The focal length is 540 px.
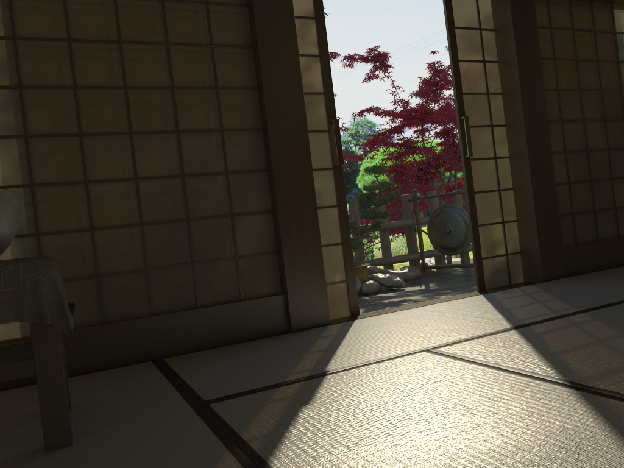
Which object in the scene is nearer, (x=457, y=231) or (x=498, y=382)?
(x=498, y=382)

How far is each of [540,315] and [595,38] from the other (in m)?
2.97

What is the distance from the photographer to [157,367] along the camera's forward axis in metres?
2.65

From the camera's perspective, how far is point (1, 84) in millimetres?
2702

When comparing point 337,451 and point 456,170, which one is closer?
point 337,451

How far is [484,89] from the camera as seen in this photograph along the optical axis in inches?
164

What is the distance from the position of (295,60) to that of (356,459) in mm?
2538

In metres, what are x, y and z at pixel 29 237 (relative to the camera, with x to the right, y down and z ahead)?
(-1.42, 0.02, 2.72)

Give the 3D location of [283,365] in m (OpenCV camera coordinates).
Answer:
(-0.12, 0.58, 2.37)

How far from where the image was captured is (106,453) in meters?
1.57

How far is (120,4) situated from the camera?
9.71 ft

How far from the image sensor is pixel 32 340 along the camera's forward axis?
1.64 metres

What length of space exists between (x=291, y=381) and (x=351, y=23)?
971cm

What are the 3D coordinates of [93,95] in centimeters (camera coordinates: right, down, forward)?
(-116, -74, 288)

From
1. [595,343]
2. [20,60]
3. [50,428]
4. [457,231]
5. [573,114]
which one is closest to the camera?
[50,428]

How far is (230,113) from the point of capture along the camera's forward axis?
10.5ft

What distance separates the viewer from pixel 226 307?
10.1ft

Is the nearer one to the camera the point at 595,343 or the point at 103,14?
the point at 595,343

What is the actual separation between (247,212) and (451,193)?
11.5ft

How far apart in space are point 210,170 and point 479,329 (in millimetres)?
1704

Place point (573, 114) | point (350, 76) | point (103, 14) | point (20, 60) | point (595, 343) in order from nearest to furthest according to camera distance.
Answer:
1. point (595, 343)
2. point (20, 60)
3. point (103, 14)
4. point (573, 114)
5. point (350, 76)

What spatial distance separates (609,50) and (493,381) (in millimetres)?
3975

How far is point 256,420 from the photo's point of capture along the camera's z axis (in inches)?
66.7
